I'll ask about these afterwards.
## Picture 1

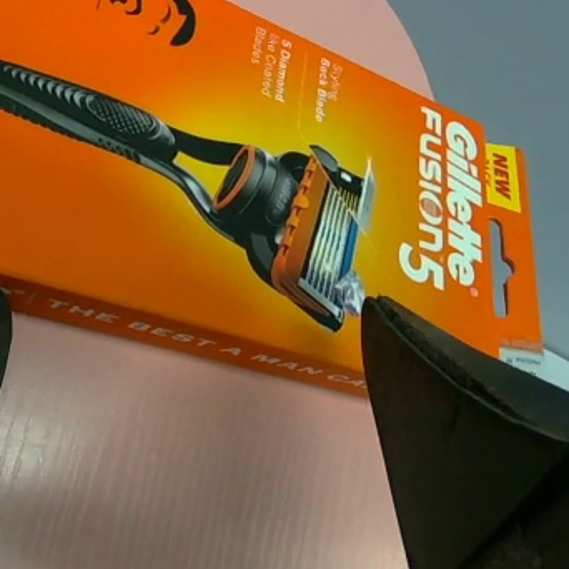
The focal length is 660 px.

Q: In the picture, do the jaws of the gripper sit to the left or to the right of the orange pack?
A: right
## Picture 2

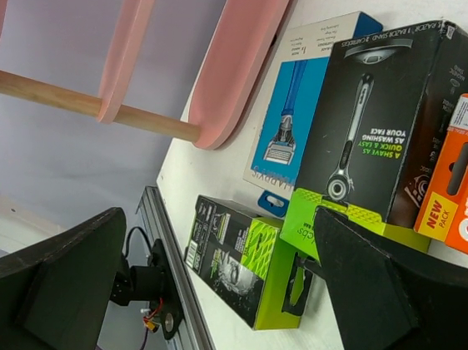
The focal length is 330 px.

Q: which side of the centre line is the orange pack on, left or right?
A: right
